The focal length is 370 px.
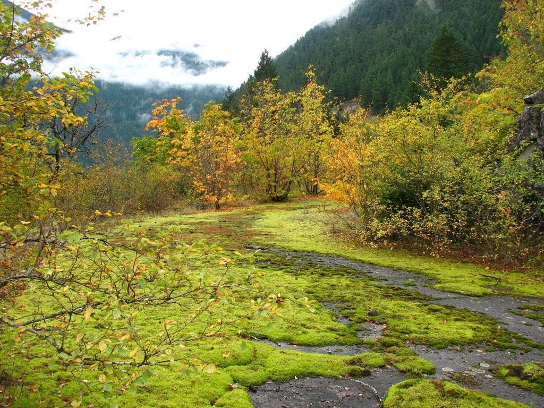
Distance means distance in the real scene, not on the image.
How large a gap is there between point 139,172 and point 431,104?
1635 cm

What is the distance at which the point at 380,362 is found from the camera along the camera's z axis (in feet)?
15.4

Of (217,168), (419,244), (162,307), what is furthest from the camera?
(217,168)

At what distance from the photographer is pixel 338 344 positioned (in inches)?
209

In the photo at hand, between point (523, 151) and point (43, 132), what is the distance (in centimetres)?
1177

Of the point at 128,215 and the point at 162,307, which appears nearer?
the point at 162,307

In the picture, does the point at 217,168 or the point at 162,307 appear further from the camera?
the point at 217,168

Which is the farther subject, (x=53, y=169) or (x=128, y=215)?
(x=128, y=215)

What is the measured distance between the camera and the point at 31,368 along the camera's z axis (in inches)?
154

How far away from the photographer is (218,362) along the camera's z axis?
15.1ft

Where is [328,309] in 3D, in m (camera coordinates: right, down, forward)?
(1.02, 1.93, 6.68)

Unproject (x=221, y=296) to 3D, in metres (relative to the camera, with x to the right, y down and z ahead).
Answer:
(-0.39, 0.72, 2.85)

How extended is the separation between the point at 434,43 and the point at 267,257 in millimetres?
51567

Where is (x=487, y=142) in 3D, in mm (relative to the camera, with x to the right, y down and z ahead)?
(6200, -1781, 10555)

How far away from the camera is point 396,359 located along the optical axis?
4.74m

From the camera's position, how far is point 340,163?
42.5ft

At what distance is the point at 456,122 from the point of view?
11836mm

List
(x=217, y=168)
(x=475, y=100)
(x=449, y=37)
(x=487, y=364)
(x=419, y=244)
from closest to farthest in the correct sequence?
(x=487, y=364), (x=419, y=244), (x=475, y=100), (x=217, y=168), (x=449, y=37)

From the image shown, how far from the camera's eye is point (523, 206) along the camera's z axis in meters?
8.50

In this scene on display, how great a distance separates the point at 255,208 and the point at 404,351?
1903 centimetres

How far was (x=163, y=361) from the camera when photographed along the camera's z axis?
7.89 feet

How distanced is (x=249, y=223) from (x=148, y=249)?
14632 mm

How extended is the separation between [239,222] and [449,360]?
533 inches
